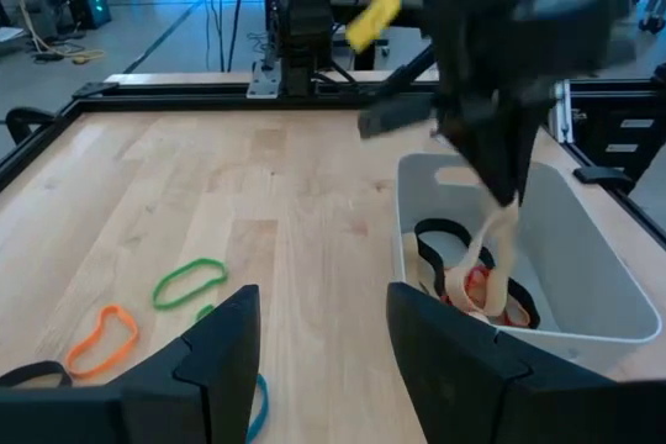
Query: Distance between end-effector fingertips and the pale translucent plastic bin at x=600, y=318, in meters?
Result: 0.256 m
